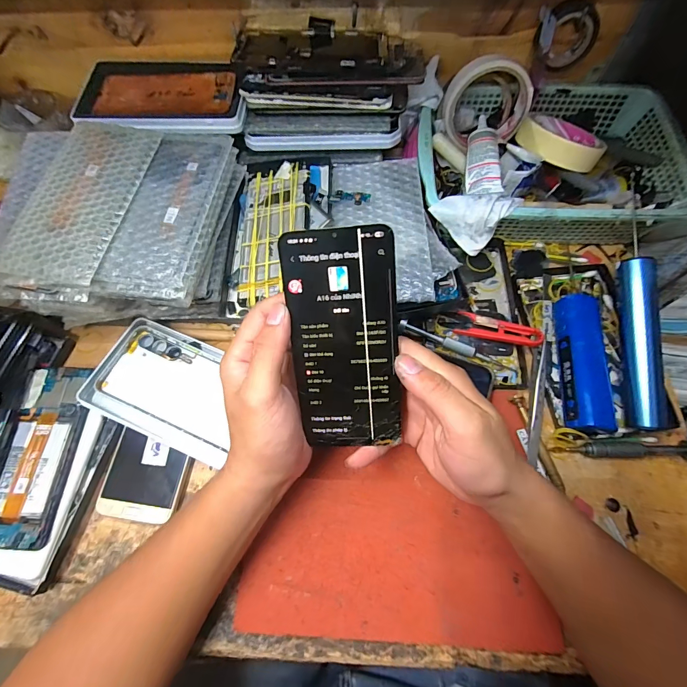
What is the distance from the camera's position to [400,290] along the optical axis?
1.090ft

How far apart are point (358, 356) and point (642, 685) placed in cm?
26.9

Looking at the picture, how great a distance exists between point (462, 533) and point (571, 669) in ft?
0.37

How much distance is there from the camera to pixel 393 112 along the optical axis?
38.7 centimetres

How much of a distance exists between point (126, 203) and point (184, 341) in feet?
0.45

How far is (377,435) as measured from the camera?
10.92 inches

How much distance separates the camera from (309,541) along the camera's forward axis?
311mm

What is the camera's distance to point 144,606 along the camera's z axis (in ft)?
0.77

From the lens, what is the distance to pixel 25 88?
43.8cm

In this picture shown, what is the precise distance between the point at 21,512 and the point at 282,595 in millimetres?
236

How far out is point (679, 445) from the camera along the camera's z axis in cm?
32.5

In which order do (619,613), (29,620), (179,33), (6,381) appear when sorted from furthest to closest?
(179,33)
(6,381)
(29,620)
(619,613)

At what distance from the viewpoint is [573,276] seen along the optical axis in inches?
15.43

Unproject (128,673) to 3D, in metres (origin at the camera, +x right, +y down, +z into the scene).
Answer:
(-0.135, 0.206, 0.227)

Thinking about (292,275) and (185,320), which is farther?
(185,320)

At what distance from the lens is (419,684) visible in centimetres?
39.3

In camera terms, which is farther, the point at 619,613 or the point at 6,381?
the point at 6,381

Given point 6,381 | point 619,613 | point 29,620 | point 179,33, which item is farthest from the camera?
point 179,33

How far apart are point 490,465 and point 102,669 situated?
270 mm

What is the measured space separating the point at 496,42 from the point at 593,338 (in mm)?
325

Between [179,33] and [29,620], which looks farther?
[179,33]

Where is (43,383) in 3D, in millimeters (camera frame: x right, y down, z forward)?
(-297, 40, 359)

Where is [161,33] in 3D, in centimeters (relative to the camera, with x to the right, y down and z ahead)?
(-19.4, -32.9, 38.5)
